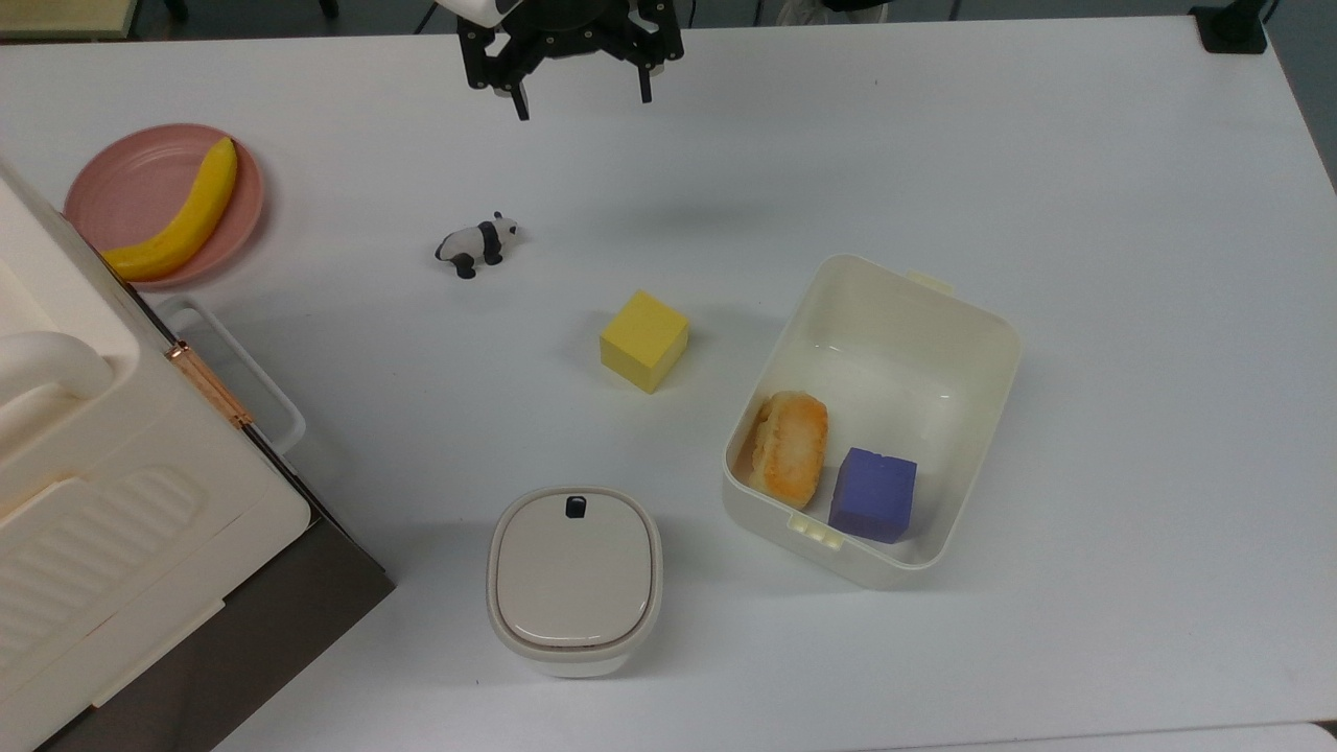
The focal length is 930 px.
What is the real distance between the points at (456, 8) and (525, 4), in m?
0.07
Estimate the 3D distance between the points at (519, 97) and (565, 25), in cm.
11.0
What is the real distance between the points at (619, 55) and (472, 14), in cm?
15.6
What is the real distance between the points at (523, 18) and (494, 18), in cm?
7.3
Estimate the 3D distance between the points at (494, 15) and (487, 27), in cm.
11.4
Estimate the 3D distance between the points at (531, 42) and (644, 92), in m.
0.10
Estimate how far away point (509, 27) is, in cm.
61.0
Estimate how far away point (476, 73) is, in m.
0.65
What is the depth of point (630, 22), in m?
0.65
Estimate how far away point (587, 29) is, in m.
0.61
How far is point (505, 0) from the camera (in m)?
0.51
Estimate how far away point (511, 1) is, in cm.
51.3
